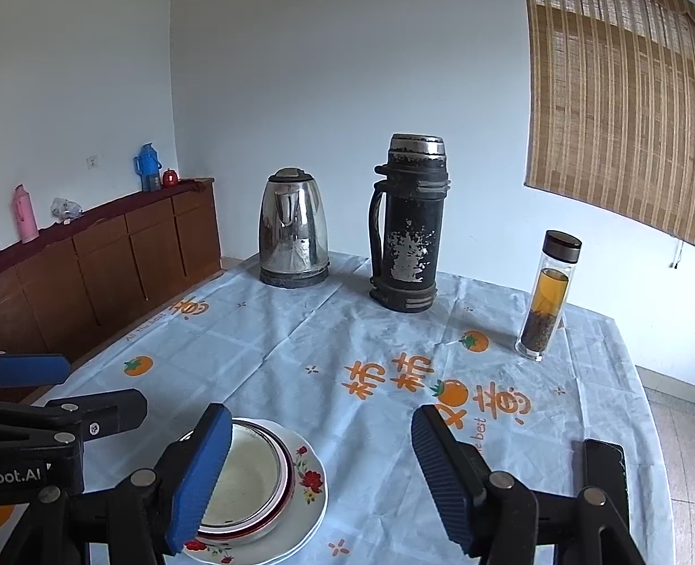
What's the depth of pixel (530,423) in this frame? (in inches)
The depth is 15.9 inches.
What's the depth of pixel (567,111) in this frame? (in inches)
The depth is 53.1 inches.
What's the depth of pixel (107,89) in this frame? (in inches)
The depth is 70.0 inches.
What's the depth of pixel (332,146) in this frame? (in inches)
The depth is 78.5 inches.
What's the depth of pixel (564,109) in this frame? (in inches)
The depth is 53.2 inches.
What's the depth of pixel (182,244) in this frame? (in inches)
The depth is 91.8 inches.
